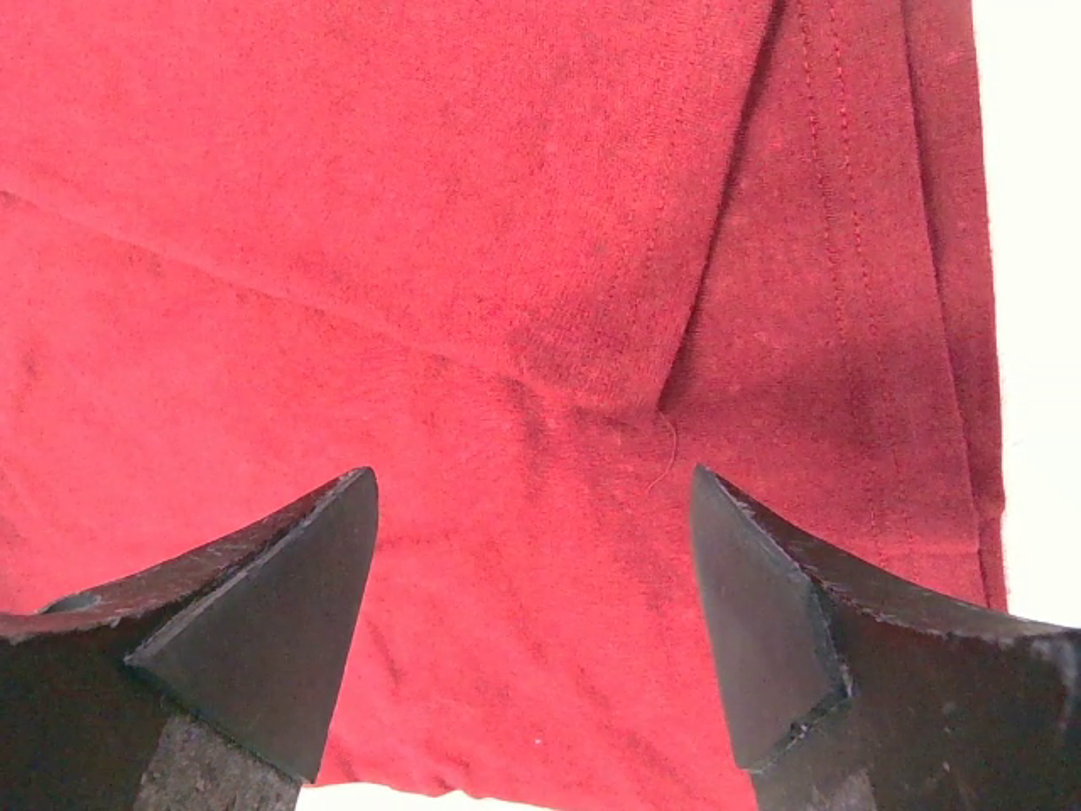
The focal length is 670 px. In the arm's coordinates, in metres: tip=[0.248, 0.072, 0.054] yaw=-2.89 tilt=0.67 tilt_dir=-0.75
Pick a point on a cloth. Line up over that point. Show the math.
Cloth: at (519, 257)
Spot straight below the gripper: (600, 419)
Gap right in the image ≈ -0.025 m
Gap up in the image ≈ 0.045 m
Image right, in the arm's axes = (cos(yaw), sin(yaw)) = (cos(-2.89), sin(-2.89)) = (-0.969, -0.249)
Image up, in the arm's axes = (-sin(yaw), cos(yaw)) = (0.249, -0.969)
Move = gap right * image right + gap up * image up = -0.025 * (-0.969, -0.249) + 0.045 * (0.249, -0.969) = (0.035, -0.037) m
New position = tip + move = (0.248, 0.072) + (0.035, -0.037) = (0.283, 0.035) m
Distance to move = sqrt(0.035^2 + (-0.037)^2) = 0.051 m
Lined up to begin with (within 0.02 m)? 0.051 >= 0.02, so no
